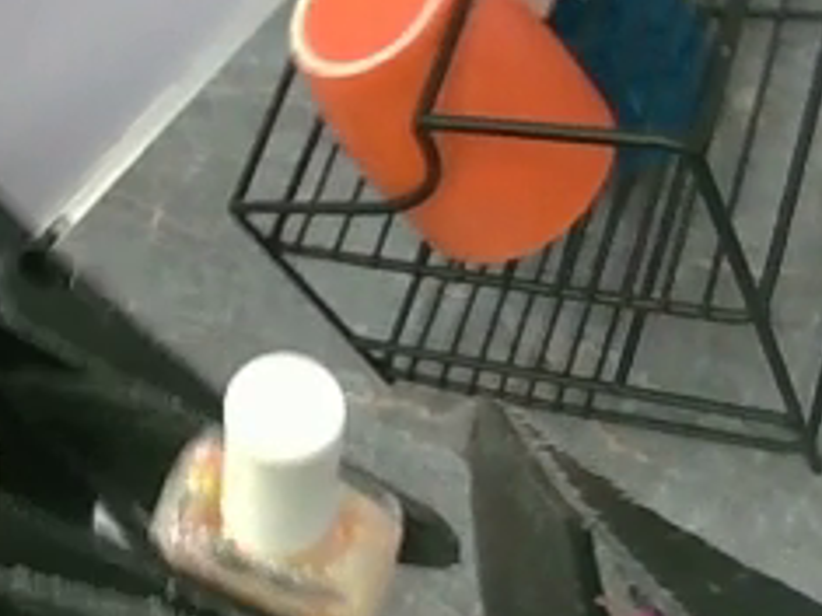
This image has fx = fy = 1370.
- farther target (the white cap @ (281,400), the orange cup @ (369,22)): the orange cup
